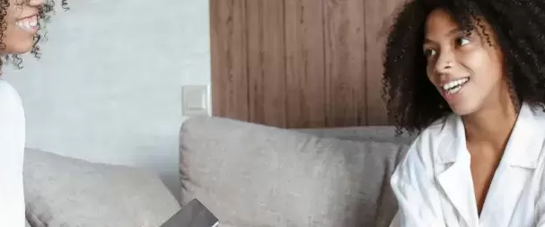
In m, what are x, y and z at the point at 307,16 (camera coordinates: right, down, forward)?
(0.09, -0.25, 2.45)

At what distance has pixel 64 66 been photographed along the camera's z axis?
2.74m

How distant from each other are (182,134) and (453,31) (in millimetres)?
754

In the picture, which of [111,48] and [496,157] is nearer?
[496,157]

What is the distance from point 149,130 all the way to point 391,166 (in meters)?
0.89

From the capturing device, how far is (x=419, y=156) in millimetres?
1748

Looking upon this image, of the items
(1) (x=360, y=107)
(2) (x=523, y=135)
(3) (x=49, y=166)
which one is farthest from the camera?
(1) (x=360, y=107)

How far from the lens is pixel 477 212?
5.40ft

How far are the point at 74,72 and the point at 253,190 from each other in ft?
2.90

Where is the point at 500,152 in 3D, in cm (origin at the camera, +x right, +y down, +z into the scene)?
(41, 7, 170)

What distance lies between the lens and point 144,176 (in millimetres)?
2151

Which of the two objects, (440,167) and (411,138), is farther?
(411,138)

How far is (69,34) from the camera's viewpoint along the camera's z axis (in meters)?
2.71

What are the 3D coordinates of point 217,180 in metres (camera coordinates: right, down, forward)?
(-0.12, 0.15, 2.10)

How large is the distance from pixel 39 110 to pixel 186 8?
0.55 m

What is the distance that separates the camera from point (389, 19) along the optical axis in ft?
7.30

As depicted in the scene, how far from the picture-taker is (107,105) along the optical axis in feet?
8.82

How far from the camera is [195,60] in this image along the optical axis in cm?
258

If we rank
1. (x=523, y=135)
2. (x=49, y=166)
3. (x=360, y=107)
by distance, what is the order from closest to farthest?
1. (x=523, y=135)
2. (x=49, y=166)
3. (x=360, y=107)

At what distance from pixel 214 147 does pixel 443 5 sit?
0.67m

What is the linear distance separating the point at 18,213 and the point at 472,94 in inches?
30.6

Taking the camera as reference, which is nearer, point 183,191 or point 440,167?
point 440,167

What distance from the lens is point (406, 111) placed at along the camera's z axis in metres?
1.90
